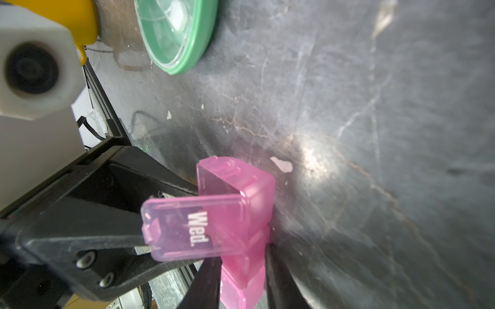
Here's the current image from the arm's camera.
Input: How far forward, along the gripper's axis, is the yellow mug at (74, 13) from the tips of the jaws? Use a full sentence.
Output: In the gripper's forward direction, the gap from the tips to the yellow mug at (74, 13) measures 8 inches.
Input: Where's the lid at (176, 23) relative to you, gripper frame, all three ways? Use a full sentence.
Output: In the tool frame, the lid at (176, 23) is offset from the fingertips by 1 inch to the left, 4 inches up and 2 inches forward.
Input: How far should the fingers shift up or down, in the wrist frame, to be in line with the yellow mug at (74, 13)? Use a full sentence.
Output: Looking through the wrist camera, the vertical separation between the gripper's forward line and the yellow mug at (74, 13) is 5 inches up.
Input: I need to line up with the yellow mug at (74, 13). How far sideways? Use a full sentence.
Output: In the left-right direction, the yellow mug at (74, 13) is displaced from the claw by 9 inches to the left.
